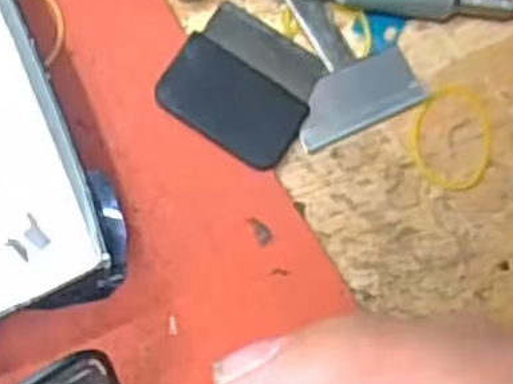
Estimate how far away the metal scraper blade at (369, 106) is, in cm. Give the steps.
Endpoints: (300, 140), (421, 83)
True span: about 3.9 cm
Apparent span = sqrt((421 - 300)^2 + (140 - 83)^2) = 134 px
Focal length: about 930 px
Distance from the camera = focal length * true span / apparent span = 930 * 3.9 / 134 = 27.1 cm
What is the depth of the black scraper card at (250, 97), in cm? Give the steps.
Endpoints: (182, 46), (302, 126)
True span: about 4.1 cm
Apparent span = sqrt((302 - 182)^2 + (126 - 46)^2) = 144 px
Distance from the camera = focal length * true span / apparent span = 930 * 4.1 / 144 = 26.5 cm
